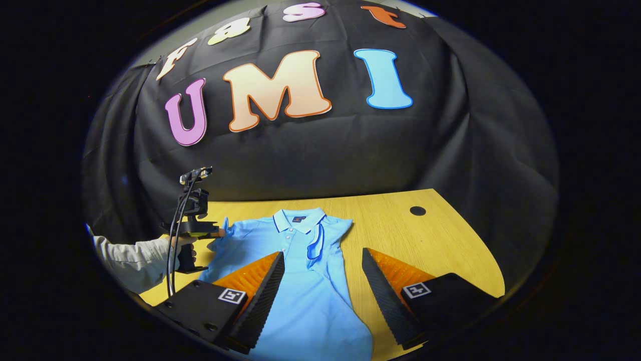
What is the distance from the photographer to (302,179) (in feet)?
1.909

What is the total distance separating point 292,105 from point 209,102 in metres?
0.320

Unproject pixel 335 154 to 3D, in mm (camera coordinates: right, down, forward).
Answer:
(48, -115, 533)

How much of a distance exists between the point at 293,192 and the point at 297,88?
42.8cm

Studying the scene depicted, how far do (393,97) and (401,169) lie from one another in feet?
1.019

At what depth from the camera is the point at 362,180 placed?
0.582 m

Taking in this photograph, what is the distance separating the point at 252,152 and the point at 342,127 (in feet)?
1.092

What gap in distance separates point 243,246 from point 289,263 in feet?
0.517

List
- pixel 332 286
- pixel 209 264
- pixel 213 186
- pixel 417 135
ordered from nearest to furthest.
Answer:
pixel 332 286 < pixel 209 264 < pixel 417 135 < pixel 213 186

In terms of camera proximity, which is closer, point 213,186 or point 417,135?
point 417,135

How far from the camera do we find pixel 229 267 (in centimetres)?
30.8

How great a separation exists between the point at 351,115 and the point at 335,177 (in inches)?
10.01

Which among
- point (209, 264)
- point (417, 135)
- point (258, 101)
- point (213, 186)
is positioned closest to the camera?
point (209, 264)

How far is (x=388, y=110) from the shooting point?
0.455 metres

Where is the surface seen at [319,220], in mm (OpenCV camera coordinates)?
(-4, 122, 469)

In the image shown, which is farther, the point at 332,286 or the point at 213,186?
the point at 213,186

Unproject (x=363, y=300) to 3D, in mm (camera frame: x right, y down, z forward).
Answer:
(82, 252, 221)

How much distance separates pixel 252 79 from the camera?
1.280 feet

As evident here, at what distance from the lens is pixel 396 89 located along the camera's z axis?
0.417 metres

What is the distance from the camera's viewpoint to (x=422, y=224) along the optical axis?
1.277 ft

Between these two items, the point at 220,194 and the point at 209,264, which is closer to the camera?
the point at 209,264

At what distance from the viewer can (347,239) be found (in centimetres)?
39.7

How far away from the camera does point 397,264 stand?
0.102 meters
